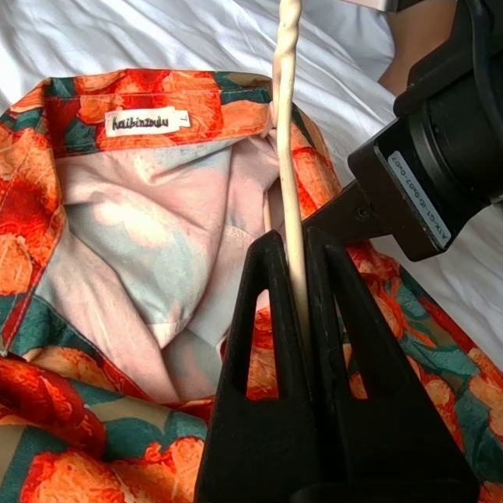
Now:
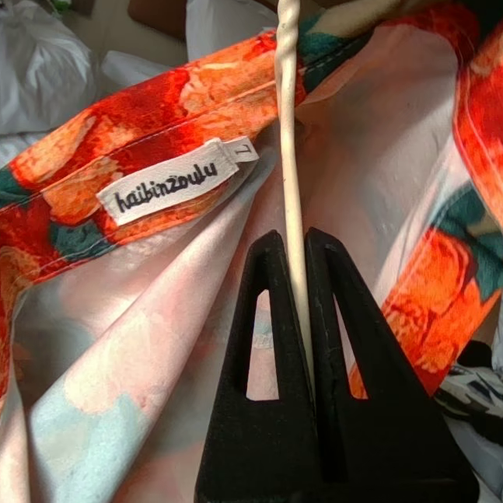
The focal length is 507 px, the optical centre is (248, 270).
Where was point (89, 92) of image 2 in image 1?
out of view
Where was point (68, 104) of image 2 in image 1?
out of view
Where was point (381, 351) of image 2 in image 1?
on the gripper
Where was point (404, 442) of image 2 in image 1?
on the gripper
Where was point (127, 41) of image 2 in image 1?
out of view
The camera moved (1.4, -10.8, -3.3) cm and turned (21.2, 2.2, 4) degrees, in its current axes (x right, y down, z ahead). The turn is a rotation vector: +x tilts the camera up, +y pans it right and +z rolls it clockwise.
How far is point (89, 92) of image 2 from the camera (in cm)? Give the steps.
Same point in image 1: out of view, so can't triangulate
Depth by eye ≈ 105.6 cm
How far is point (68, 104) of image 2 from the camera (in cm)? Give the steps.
Same point in image 1: out of view, so can't triangulate
Depth by eye ≈ 97.1 cm
